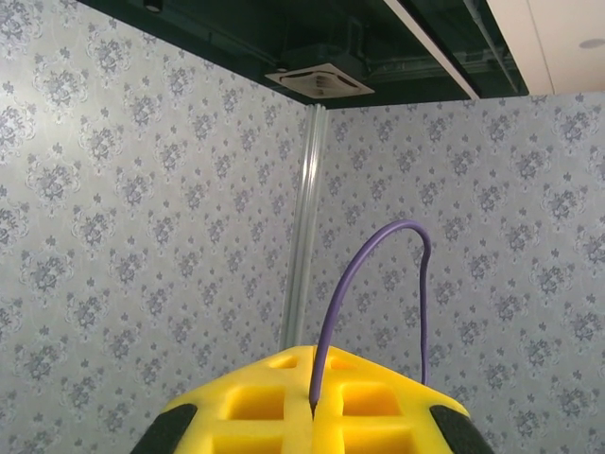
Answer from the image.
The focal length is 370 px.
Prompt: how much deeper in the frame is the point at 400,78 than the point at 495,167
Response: 299.6cm

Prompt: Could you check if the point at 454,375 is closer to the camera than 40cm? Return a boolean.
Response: False

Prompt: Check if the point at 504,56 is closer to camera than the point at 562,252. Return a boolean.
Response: False

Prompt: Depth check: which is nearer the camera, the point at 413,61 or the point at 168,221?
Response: The point at 168,221

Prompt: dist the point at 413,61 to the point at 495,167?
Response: 338.5cm

